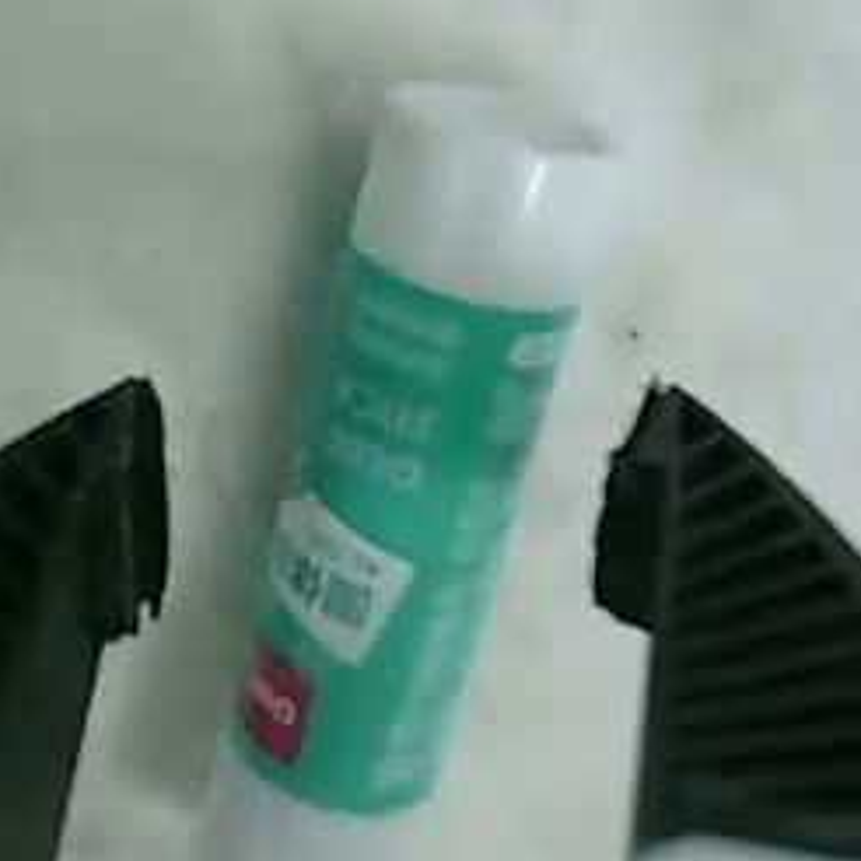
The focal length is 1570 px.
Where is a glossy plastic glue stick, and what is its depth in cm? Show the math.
Pixel: (477, 229)
Edges: (279, 512), (499, 570)
Apparent size = sqrt((499 - 279)^2 + (570 - 512)^2) = 228 px
Physical size ≈ 2.0 cm
Distance from the camera = focal length * physical size / apparent size = 1570 * 2.0 / 228 = 13.8 cm
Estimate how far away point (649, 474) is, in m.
0.124
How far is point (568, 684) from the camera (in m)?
0.155
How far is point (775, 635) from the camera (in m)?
0.103
